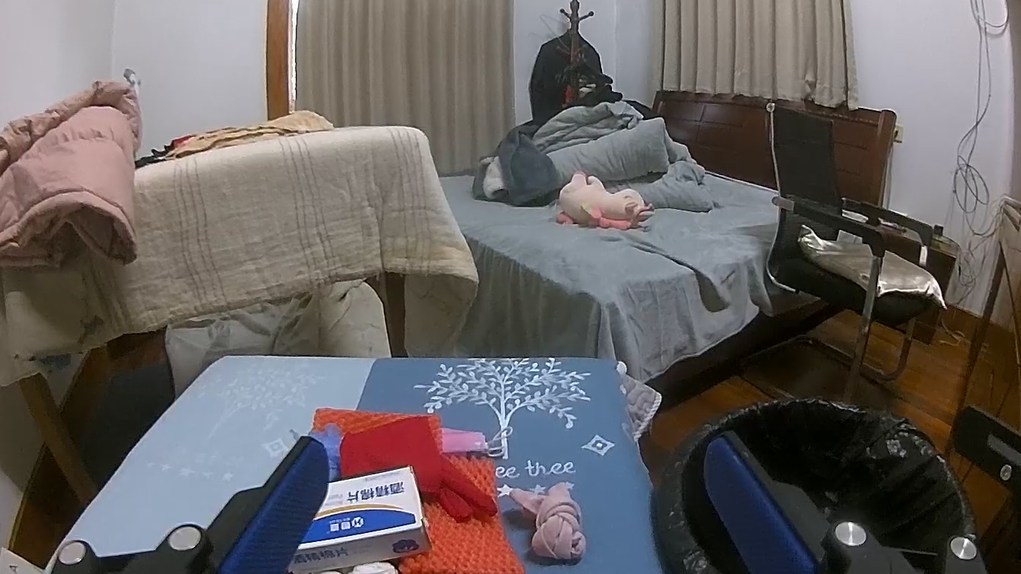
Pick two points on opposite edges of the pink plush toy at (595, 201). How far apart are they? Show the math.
True size: about 30.2 cm
Opposite edges: (559, 196), (652, 210)
Apparent size = sqrt((652 - 559)^2 + (210 - 196)^2) = 94 px
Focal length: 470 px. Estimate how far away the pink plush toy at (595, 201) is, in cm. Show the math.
Depth = focal length * true size / apparent size = 470 * 30.2 / 94 = 151.0 cm
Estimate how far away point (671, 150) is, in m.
1.847
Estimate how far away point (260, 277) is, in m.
0.739
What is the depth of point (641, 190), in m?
1.752
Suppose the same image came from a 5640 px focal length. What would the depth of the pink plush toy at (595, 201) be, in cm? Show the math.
Depth = focal length * true size / apparent size = 5640 * 30.2 / 94 = 1812.0 cm
